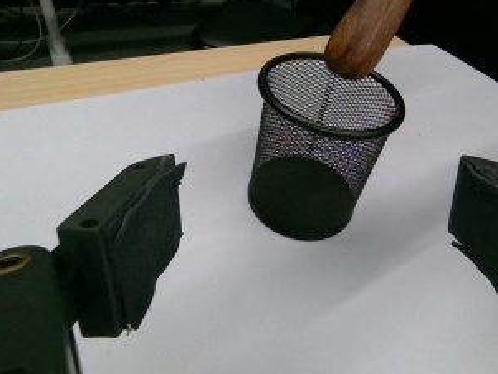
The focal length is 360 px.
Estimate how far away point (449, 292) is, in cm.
24.6
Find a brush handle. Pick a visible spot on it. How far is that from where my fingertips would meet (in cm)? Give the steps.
Where the fingertips would meet: pixel (325, 182), depth ≈ 11.2 cm
Brush handle: pixel (364, 32), depth ≈ 18.3 cm
Ahead = object depth − fingertip depth = 18.3 − 11.2 = 7.1 cm
Right of the fingertips ≈ 2.7 cm
Down from the fingertips ≈ -7.5 cm
Distance = √(ahead² + right² + down²) = √(7.1² + 2.7² + (-7.5)²) = 10.7 cm
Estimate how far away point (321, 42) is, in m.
0.552
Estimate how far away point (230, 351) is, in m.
0.193
